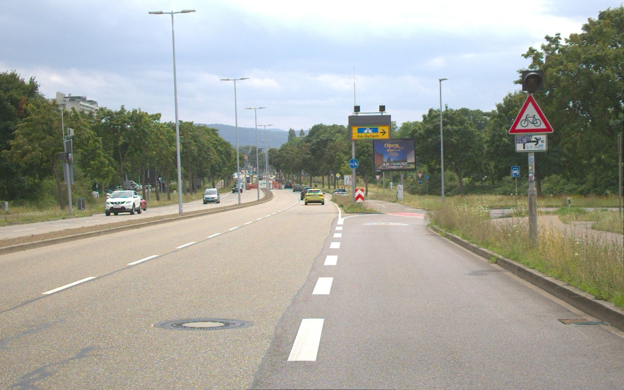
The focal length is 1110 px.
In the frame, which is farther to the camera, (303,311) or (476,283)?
(476,283)

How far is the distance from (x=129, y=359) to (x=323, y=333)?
2.44 metres

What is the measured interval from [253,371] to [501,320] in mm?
4446

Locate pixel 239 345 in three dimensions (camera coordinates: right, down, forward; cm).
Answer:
(-68, 147, 1066)

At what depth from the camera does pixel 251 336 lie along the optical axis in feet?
36.8

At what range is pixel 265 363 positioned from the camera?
31.8 ft

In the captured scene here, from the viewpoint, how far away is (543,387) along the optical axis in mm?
8566

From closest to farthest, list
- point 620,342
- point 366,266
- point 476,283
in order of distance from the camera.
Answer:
point 620,342, point 476,283, point 366,266

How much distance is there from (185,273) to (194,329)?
7.55 meters

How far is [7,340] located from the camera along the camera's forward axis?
36.3 feet

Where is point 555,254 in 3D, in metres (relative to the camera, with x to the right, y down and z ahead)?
(4.24, 1.09, 19.25)

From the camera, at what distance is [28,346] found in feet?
34.4

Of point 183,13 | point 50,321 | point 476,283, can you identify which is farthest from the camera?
point 183,13

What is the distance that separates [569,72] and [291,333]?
57380mm

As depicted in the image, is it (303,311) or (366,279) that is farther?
(366,279)

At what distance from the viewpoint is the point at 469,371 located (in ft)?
30.4

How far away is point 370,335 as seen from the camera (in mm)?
11360

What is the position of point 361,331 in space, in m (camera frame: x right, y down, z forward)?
(0.54, 1.45, 11.64)

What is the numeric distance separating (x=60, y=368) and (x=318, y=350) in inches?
94.3

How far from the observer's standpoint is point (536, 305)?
14.5 metres

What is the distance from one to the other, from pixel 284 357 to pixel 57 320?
3.77 m

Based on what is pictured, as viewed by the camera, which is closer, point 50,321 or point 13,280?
point 50,321

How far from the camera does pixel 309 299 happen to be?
592 inches
